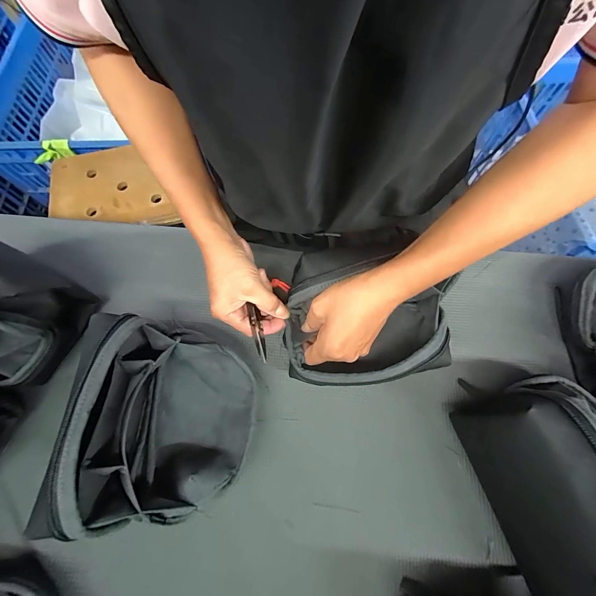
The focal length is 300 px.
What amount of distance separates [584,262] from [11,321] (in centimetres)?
59.5

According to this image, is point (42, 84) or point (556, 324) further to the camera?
point (42, 84)

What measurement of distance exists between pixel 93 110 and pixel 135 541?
1.49 meters

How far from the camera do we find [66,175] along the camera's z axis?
731 millimetres

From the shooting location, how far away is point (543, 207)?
207mm

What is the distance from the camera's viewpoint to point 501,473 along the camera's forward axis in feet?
0.77

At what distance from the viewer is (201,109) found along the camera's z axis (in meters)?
0.19

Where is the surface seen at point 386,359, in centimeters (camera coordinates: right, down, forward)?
(9.4, 6.5, 32.0)

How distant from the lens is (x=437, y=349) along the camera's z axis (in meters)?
0.27

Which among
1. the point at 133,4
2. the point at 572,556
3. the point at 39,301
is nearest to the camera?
the point at 133,4

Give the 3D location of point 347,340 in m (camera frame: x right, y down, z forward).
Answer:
(0.042, 0.037, 0.255)

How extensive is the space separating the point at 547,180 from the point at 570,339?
0.723 feet

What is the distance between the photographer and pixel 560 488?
0.660 feet

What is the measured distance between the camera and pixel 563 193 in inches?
7.94

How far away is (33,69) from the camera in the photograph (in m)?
1.08

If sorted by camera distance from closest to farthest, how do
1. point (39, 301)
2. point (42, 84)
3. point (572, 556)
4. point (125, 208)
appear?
point (572, 556) < point (39, 301) < point (125, 208) < point (42, 84)

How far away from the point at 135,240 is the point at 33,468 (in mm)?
290

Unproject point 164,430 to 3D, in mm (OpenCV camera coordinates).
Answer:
(-133, 132, 298)

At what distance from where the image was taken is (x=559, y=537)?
0.20 meters

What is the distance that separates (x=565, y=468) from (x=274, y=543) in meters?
0.27

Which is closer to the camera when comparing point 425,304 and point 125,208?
point 425,304

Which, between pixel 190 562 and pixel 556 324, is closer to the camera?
pixel 190 562

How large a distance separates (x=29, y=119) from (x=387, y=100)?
147.0 centimetres
